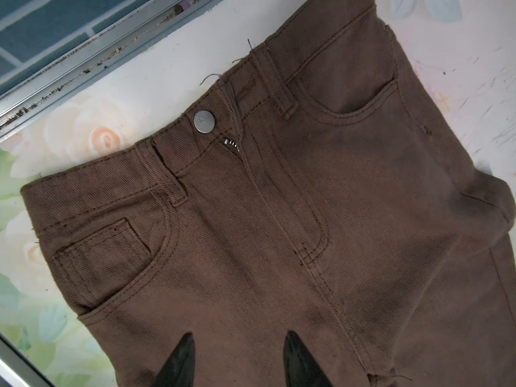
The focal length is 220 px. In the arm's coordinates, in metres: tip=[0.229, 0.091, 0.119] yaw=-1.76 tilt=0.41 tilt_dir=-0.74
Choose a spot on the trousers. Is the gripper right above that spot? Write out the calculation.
Trousers: pixel (319, 218)
Where the gripper would land: (211, 257)
Error right in the picture ~ 0.100 m
Error up in the picture ~ 0.029 m
Picture right, in the arm's axes = (cos(yaw), sin(yaw)) = (cos(-1.76), sin(-1.76)) = (-0.188, -0.982)
Picture up, in the arm's axes = (-sin(yaw), cos(yaw)) = (0.982, -0.188)
Move = error right * picture right + error up * picture up = 0.100 * (-0.188, -0.982) + 0.029 * (0.982, -0.188) = (0.010, -0.104) m
New position = tip + move = (0.229, 0.091) + (0.010, -0.104) = (0.239, -0.013) m
Distance to move = sqrt(0.010**2 + (-0.104)**2) = 0.104 m
Lined up (within 0.02 m)? 0.104 >= 0.02, so no
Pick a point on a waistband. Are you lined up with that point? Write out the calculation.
Waistband: pixel (66, 194)
Where the gripper would land: (211, 257)
Error right in the picture ~ -0.107 m
Error up in the picture ~ 0.054 m
Picture right, in the arm's axes = (cos(yaw), sin(yaw)) = (cos(-1.76), sin(-1.76)) = (-0.188, -0.982)
Picture up, in the arm's axes = (-sin(yaw), cos(yaw)) = (0.982, -0.188)
Move = error right * picture right + error up * picture up = -0.107 * (-0.188, -0.982) + 0.054 * (0.982, -0.188) = (0.073, 0.095) m
New position = tip + move = (0.229, 0.091) + (0.073, 0.095) = (0.302, 0.186) m
Distance to move = sqrt(0.073**2 + 0.095**2) = 0.120 m
Lined up (within 0.02 m)? 0.120 >= 0.02, so no
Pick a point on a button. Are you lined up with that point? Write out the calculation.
Button: pixel (204, 118)
Where the gripper would land: (211, 257)
Error right in the picture ~ -0.004 m
Error up in the picture ~ 0.109 m
Picture right, in the arm's axes = (cos(yaw), sin(yaw)) = (cos(-1.76), sin(-1.76)) = (-0.188, -0.982)
Picture up, in the arm's axes = (-sin(yaw), cos(yaw)) = (0.982, -0.188)
Move = error right * picture right + error up * picture up = -0.004 * (-0.188, -0.982) + 0.109 * (0.982, -0.188) = (0.108, -0.017) m
New position = tip + move = (0.229, 0.091) + (0.108, -0.017) = (0.337, 0.074) m
Distance to move = sqrt(0.108**2 + (-0.017)**2) = 0.109 m
Lined up (within 0.02 m)? 0.109 >= 0.02, so no
